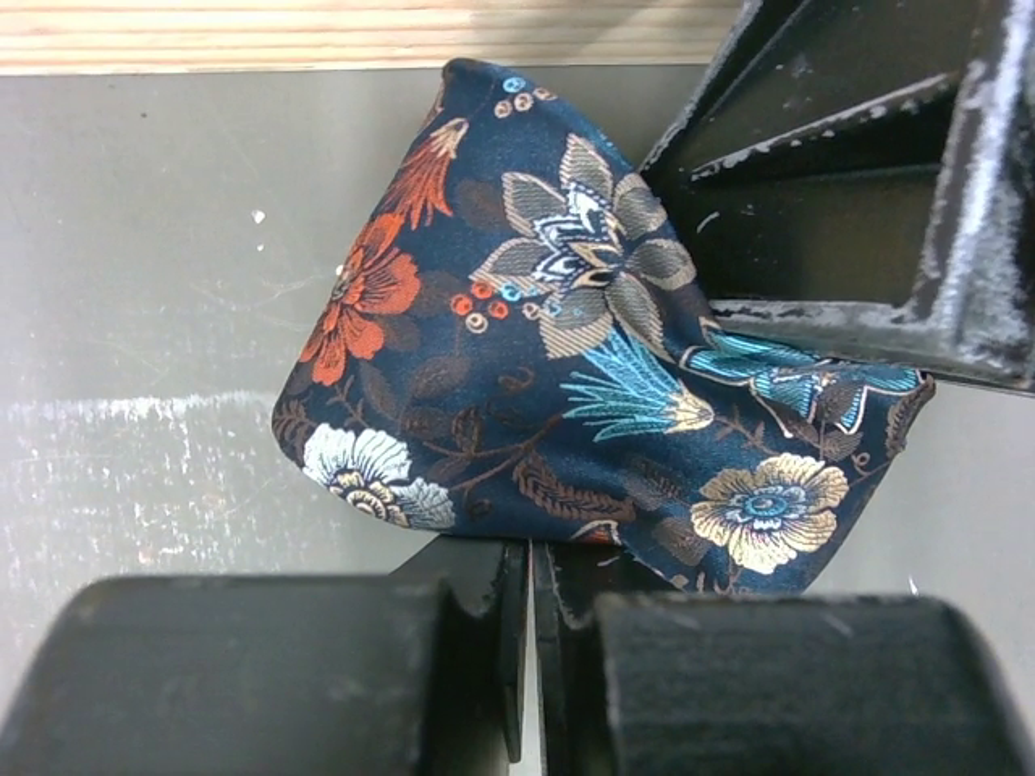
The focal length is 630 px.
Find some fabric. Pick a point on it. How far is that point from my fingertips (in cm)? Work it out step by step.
Where the fingertips would meet: pixel (529, 470), depth ~ 14.9 cm
Fabric: pixel (519, 371), depth ~ 9.4 cm
Ahead = object depth - fingertip depth = 9.4 - 14.9 = -5.5 cm
Right of the fingertips ~ -0.2 cm
Down from the fingertips ~ -2.2 cm
Straight-line distance = sqrt(ahead**2 + right**2 + down**2) = sqrt((-5.5)**2 + (-0.2)**2 + (-2.2)**2) = 5.9 cm
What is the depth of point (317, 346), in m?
0.105
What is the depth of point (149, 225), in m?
0.141
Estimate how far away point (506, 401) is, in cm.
9.4
